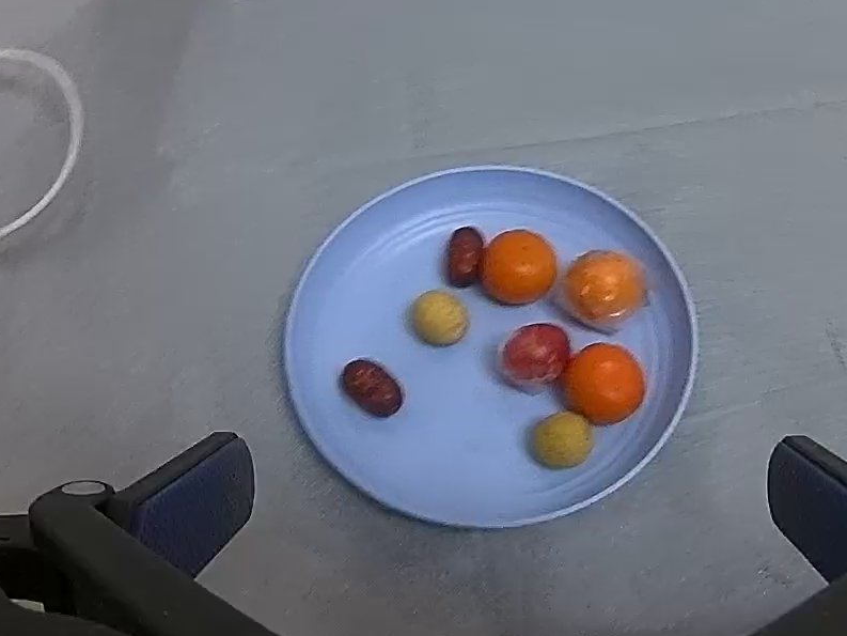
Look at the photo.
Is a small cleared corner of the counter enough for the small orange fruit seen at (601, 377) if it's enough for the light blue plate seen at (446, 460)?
yes
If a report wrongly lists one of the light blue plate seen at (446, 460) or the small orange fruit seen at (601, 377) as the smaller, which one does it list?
the light blue plate
